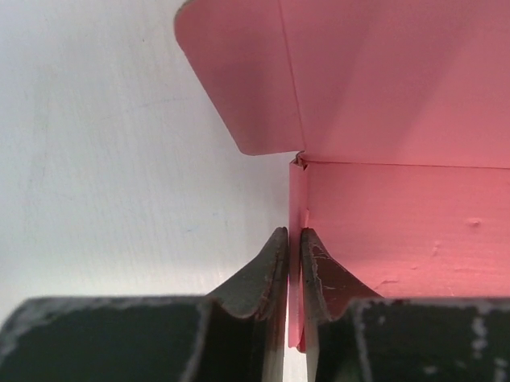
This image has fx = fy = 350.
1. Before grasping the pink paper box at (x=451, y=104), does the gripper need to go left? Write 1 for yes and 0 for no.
0
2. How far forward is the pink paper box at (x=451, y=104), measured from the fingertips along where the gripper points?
0.6 cm more.
